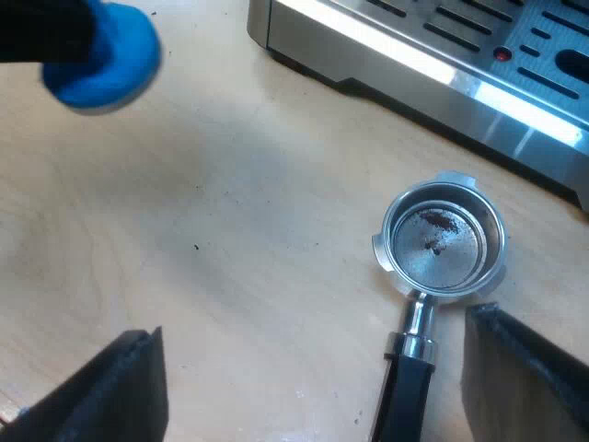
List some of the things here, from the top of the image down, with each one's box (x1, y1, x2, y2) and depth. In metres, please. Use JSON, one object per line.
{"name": "blue round object", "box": [42, 0, 160, 109], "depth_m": 0.221}
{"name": "silver espresso machine", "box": [248, 0, 589, 212], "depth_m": 0.322}
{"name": "metal portafilter", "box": [372, 171, 507, 442], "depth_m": 0.294}

